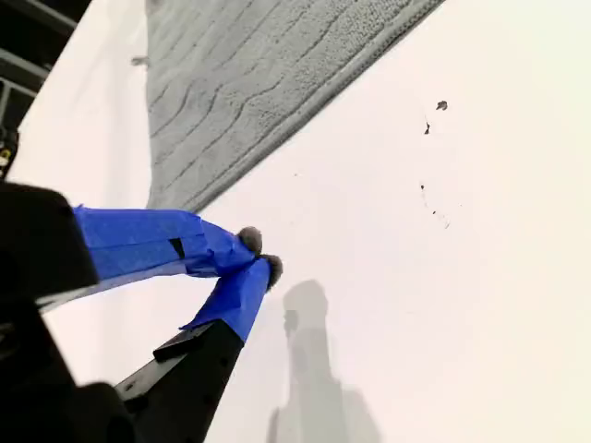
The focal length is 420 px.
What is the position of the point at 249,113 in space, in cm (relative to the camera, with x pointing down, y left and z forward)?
(-5.6, 2.5, 21.6)

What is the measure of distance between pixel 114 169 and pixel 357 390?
269mm

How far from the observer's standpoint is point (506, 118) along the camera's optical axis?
0.410 ft

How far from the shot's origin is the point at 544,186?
11.4 centimetres

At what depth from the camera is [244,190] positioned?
0.205 metres

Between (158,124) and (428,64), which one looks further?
(158,124)

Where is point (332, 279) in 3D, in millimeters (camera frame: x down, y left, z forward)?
(22, -13, 155)

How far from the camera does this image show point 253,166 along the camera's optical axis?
0.204 meters

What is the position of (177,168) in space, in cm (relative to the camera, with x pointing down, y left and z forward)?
(-3.2, 7.5, 25.7)

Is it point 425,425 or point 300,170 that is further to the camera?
point 300,170

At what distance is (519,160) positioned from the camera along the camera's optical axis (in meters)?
0.120

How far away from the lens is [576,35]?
11.7cm

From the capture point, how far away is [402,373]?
12.8 centimetres

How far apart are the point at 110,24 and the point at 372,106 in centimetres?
37.0

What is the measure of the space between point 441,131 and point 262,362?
11.1 cm

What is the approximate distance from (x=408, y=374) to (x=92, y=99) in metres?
0.399

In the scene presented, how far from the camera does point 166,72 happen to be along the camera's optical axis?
0.988 ft

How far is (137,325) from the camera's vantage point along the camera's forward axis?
0.241 m

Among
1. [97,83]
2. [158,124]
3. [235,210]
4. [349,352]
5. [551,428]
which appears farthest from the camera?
[97,83]

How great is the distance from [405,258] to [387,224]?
0.046 feet

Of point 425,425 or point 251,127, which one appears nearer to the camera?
point 425,425

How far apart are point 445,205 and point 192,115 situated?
180mm

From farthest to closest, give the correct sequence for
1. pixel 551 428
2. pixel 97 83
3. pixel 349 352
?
pixel 97 83 > pixel 349 352 > pixel 551 428
